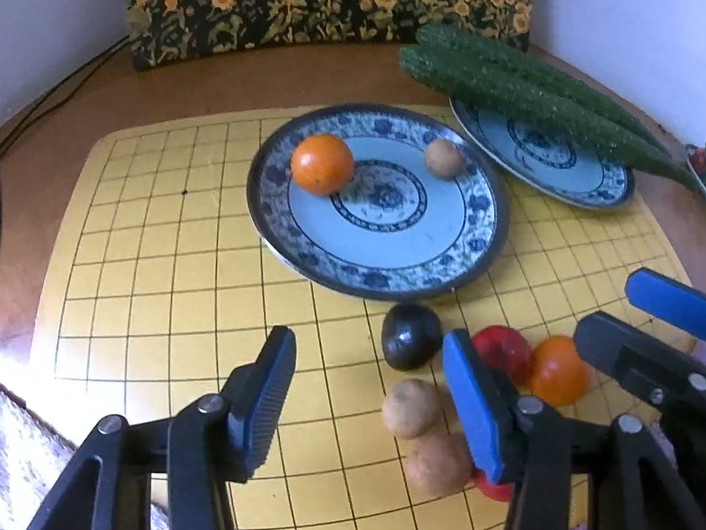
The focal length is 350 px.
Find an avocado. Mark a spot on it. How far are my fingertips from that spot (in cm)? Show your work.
Where the fingertips would meet: pixel (365, 335), depth ≈ 13.1 cm
Avocado: pixel (411, 335), depth ≈ 13.5 cm
Forward = object depth - fingertip depth = 13.5 - 13.1 = 0.4 cm
Right of the fingertips ≈ 1.8 cm
Down from the fingertips ≈ 0.1 cm
Total distance = √(forward² + right² + down²) = √(0.4² + 1.8² + 0.1²) = 1.8 cm
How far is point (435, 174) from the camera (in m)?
0.218
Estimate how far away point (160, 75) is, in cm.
27.8
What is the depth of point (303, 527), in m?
0.104
